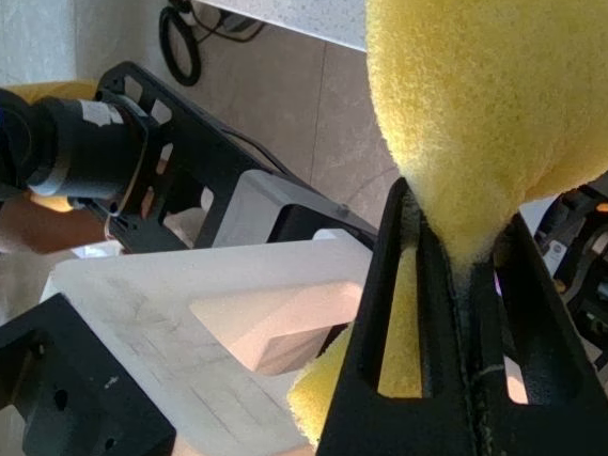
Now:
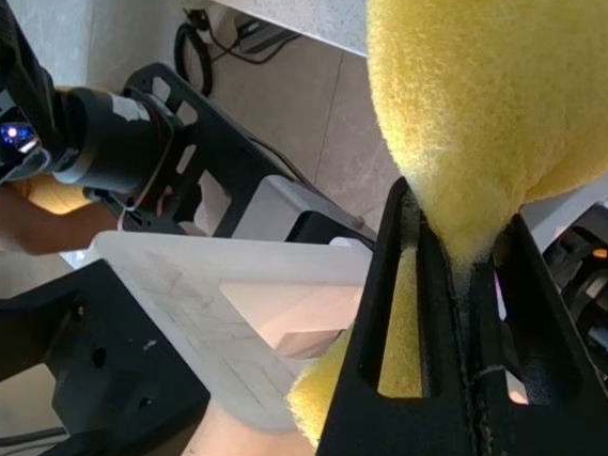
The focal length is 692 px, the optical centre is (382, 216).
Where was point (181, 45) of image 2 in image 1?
[165, 29]
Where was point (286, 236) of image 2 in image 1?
[269, 234]
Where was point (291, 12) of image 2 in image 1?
out of view
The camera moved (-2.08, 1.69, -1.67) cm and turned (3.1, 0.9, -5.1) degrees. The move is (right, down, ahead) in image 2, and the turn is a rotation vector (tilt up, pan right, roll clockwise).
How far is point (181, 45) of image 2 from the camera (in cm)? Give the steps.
Match in image 1: (165, 29)
Lens distortion: small
Corrected for the turn = (165, 29) rotated by (-3.1, -0.9, 5.1) degrees = (172, 49)
Disparity in x = 172 − 181 = -9 px, too small to triangulate
Estimated depth ≈ 208.2 cm
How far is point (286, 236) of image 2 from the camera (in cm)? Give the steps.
Match in image 1: (269, 234)
Lens distortion: small
Corrected for the turn = (269, 234) rotated by (-3.1, -0.9, 5.1) degrees = (255, 261)
Disparity in x = 255 − 286 = -31 px
Pixels from centre = 255 − 382 = -127 px
Depth = (focal length × move right − pixels from centre × move ahead) ÷ disparity = (692 × (-2.08) − (-127) × (-1.67)) ÷ (-31) = (-1439.36 − 212.09) ÷ (-31) = -1651.45 ÷ (-31) = 53.3 cm
